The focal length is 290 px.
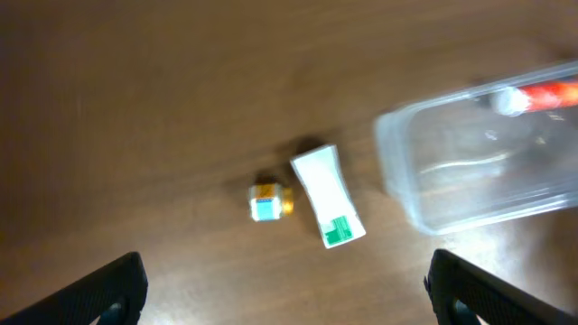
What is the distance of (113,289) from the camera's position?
0.255 ft

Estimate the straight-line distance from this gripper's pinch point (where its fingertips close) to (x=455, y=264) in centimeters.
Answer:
4.9

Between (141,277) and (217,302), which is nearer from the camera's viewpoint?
(141,277)

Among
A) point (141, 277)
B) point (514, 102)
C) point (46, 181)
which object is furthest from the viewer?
point (46, 181)

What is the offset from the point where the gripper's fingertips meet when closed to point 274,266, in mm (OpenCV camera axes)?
(-21, 106, 302)

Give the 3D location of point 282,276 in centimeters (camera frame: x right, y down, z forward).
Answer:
(-1.1, 15.5, 40.0)

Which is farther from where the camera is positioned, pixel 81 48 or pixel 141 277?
pixel 81 48

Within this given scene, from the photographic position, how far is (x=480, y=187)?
391 millimetres

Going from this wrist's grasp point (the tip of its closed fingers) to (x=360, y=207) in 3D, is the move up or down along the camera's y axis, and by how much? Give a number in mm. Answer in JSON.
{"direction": "down", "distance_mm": 24}

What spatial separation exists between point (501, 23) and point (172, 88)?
416 mm

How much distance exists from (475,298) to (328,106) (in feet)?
1.033

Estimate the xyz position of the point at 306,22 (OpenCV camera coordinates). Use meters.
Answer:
(0.019, -0.171, 0.354)

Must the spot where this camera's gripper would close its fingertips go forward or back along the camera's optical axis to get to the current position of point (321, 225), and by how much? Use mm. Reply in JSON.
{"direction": "forward", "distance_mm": 264}

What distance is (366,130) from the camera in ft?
1.229

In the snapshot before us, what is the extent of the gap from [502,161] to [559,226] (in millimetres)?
130

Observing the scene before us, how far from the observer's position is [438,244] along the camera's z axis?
0.401m

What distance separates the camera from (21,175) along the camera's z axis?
14.49 inches

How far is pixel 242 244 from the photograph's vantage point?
15.40 inches

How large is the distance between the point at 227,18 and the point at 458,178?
0.359 meters

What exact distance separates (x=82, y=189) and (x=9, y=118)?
0.120 metres

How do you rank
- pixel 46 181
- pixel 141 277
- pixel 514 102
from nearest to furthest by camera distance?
pixel 141 277, pixel 514 102, pixel 46 181

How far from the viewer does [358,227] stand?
1.188 feet

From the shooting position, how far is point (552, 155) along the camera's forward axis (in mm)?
388

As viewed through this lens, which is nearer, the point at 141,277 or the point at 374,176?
the point at 141,277

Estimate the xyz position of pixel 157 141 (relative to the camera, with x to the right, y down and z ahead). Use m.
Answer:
(-0.167, -0.028, 0.368)

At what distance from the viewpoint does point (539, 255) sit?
0.409 m

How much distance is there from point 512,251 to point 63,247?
61.2 cm
